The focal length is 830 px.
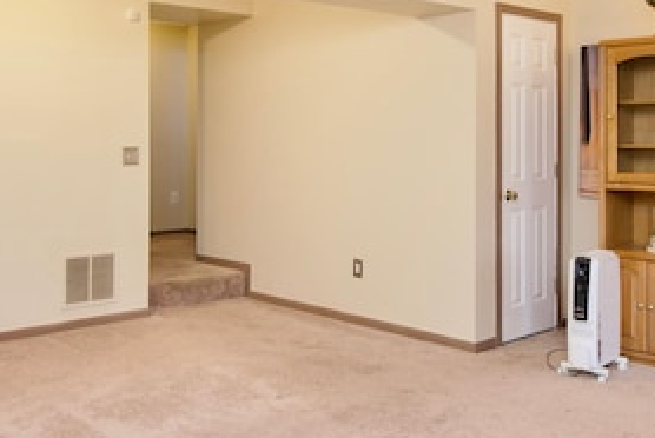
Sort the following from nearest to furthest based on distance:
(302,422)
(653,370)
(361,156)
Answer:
(302,422) → (653,370) → (361,156)

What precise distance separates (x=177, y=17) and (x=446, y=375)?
3.71 meters

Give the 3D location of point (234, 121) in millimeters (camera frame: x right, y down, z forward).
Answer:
(-774, -821, 6828)

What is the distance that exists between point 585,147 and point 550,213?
52 cm

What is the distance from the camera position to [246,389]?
4.46 m

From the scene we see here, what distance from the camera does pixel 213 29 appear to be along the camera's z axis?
6963 millimetres

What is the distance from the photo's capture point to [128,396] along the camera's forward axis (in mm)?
4330

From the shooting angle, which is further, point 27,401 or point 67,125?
point 67,125

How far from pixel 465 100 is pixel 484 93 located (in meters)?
0.13

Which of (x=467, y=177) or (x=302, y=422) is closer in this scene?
(x=302, y=422)

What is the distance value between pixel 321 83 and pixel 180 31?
11.4ft

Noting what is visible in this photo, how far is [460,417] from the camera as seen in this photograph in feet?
13.4

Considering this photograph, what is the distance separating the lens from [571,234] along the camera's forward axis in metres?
5.94

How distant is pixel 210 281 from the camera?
257 inches

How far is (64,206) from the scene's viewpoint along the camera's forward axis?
5558 mm

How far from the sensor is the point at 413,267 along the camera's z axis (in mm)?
5574

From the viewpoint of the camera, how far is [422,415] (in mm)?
4113

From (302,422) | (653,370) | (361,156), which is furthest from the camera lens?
(361,156)

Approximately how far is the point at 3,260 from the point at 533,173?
3.50 metres

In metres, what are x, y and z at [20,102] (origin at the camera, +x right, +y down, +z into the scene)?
(-1.98, -0.76, 5.29)

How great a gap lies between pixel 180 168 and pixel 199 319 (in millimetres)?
3403

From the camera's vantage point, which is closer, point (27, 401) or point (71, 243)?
point (27, 401)

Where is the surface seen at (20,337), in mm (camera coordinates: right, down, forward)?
(-1951, 734, 5416)
